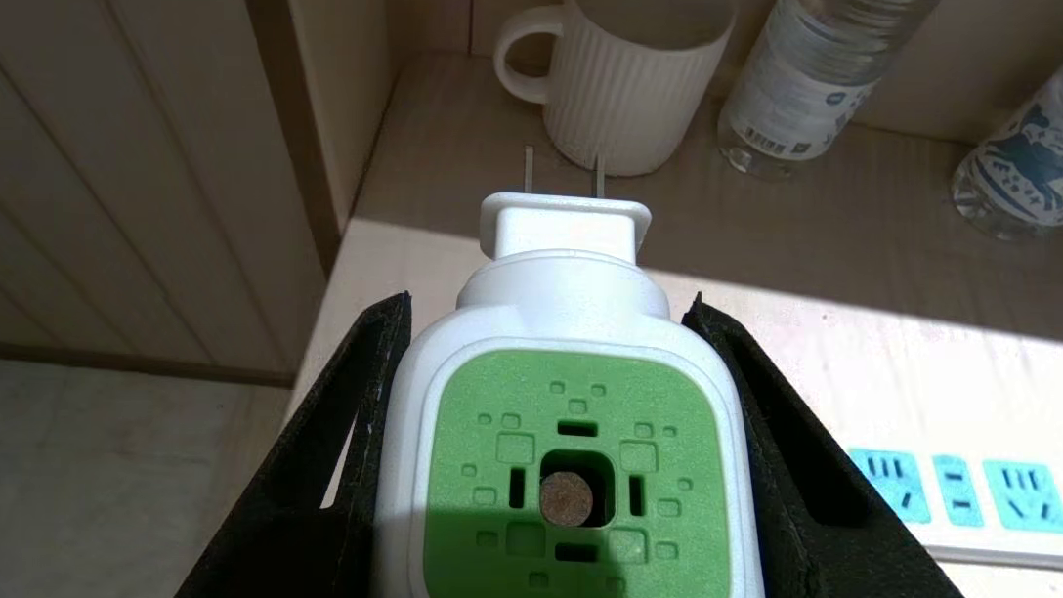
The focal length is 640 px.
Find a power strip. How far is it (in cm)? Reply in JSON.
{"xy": [993, 509], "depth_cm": 28.9}
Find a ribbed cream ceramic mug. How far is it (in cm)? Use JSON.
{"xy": [641, 33], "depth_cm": 33.4}
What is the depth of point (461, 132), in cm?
40.4
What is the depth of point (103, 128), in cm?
59.8
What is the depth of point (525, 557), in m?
0.080
